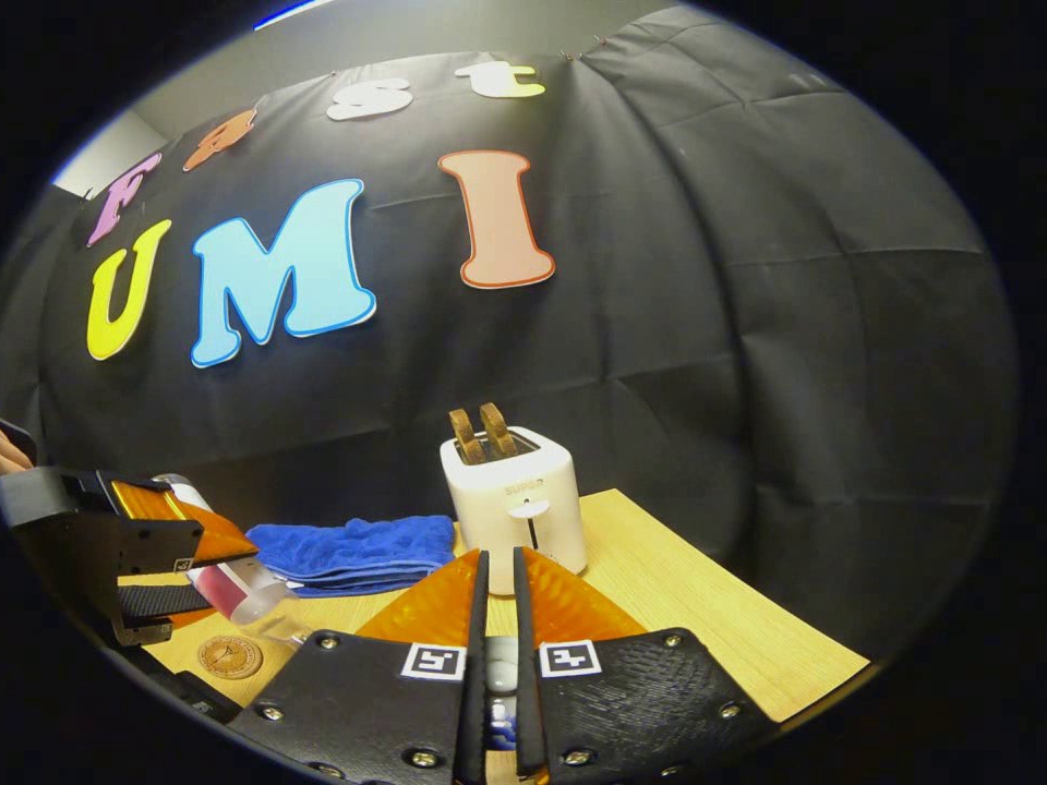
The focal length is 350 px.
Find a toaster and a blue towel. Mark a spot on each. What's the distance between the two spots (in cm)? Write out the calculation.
Toaster: pixel (512, 492), depth: about 30.3 cm
Blue towel: pixel (361, 557), depth: about 38.5 cm
Offset across the image: about 23.4 cm
Depth offset = 38.5 - 30.3 = 8.2 cm
Total distance = sqrt(offset across the image^2 + depth offset^2) = sqrt(23.4^2 + 8.2^2) = 24.8 cm
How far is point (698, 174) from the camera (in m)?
0.401
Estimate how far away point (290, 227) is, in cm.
44.1
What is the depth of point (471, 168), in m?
0.496
